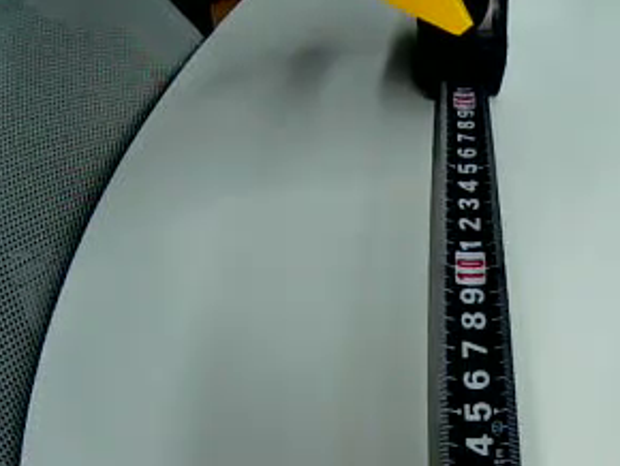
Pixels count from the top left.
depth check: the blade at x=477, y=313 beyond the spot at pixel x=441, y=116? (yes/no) no
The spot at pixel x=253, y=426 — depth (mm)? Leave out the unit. 150
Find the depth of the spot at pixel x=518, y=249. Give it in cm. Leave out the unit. 15.6
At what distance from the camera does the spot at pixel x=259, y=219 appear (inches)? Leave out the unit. 8.2
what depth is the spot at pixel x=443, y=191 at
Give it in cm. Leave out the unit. 16.0
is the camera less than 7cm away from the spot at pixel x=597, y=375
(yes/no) no
